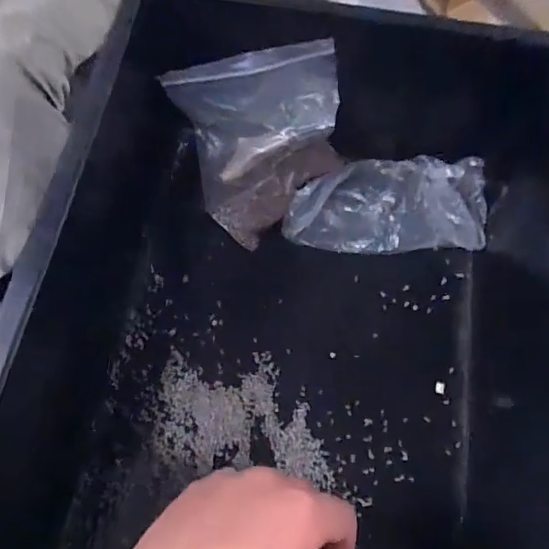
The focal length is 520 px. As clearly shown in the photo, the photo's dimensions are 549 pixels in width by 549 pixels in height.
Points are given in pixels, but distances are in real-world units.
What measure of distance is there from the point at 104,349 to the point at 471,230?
344mm

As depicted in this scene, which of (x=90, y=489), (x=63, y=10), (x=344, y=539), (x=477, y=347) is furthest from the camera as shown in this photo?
(x=63, y=10)

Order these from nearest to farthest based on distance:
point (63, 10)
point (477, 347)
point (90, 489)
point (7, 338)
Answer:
1. point (7, 338)
2. point (90, 489)
3. point (477, 347)
4. point (63, 10)

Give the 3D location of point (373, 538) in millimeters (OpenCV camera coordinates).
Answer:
(79, 210, 417)

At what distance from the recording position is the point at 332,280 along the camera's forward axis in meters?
0.490

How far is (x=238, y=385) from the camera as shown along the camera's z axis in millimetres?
455

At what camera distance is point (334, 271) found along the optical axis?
0.493m

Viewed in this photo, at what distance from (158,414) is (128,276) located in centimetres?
12.7

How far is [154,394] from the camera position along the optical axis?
0.450 m

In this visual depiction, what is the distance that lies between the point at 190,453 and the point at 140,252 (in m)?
0.187

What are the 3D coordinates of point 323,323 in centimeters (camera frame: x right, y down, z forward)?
(4.5, 4.4, 47.7)

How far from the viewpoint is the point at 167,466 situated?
42.9 centimetres

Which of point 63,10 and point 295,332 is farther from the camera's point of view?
point 63,10

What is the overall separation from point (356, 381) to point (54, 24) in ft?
1.535

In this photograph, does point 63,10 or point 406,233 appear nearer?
point 406,233

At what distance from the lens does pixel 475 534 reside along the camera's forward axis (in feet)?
1.338

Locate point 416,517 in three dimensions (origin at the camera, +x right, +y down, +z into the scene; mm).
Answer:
(114, 194, 419)

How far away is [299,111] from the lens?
0.463 meters

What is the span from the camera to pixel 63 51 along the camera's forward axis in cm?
55.0

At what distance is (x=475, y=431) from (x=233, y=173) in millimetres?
311

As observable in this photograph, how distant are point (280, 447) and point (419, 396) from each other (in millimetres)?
129

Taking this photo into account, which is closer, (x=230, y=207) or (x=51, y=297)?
(x=51, y=297)

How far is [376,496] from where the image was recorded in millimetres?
426
